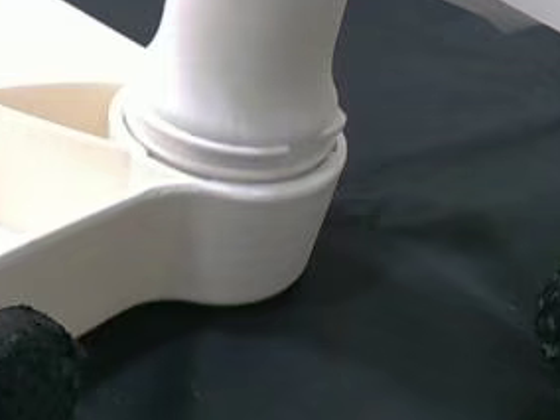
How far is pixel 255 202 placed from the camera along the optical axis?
0.168 m

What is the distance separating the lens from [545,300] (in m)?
0.104

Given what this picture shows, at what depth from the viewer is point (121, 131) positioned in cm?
17.5

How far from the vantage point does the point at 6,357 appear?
8.2 centimetres

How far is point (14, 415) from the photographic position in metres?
0.078
